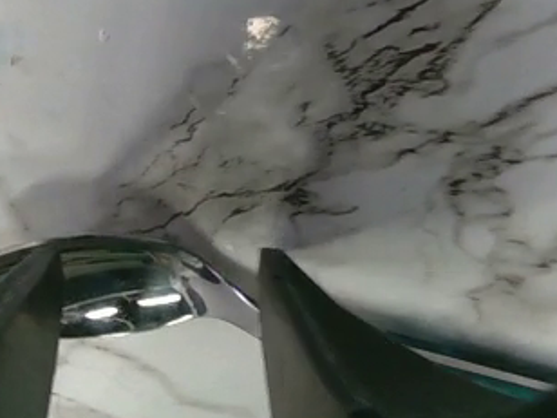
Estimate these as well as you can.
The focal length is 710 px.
Q1. The point at (380, 400) — depth (inches)? A rough figure will do.
A1. Approximately 3 inches

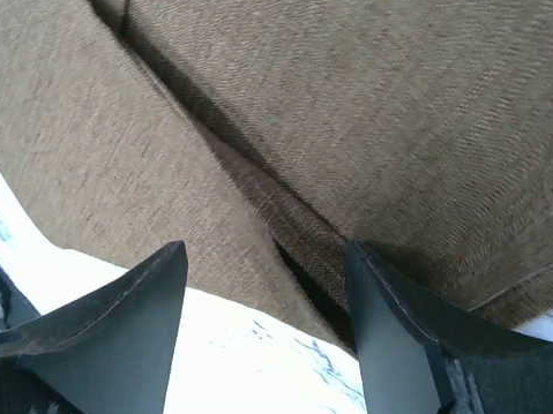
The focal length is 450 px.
Q2. The point at (241, 13) — depth (inches)? A rough figure will do.
A2. Approximately 5 inches

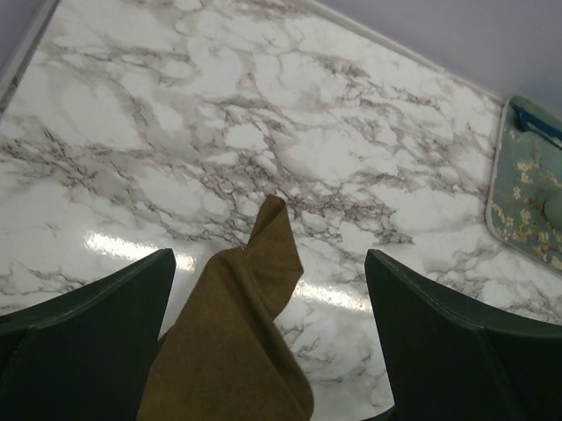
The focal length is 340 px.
Q3. The point at (2, 296) — depth (inches)? A rough figure will do.
A3. Approximately 13 inches

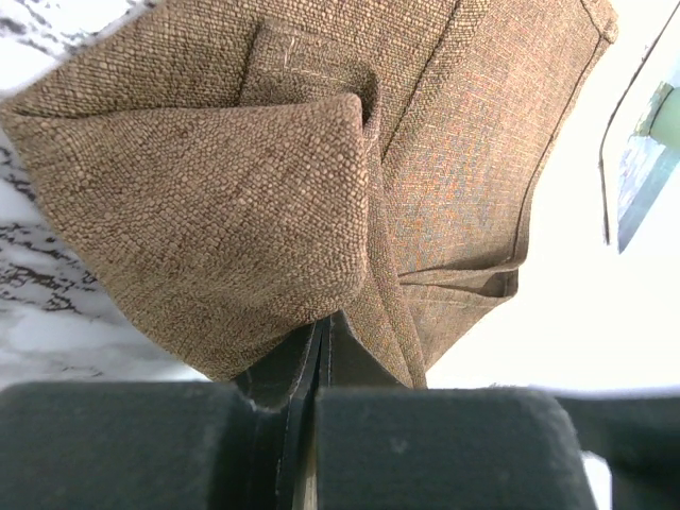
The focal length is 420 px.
Q4. The point at (91, 96) — depth (inches)? A rough figure will do.
A4. Approximately 3 inches

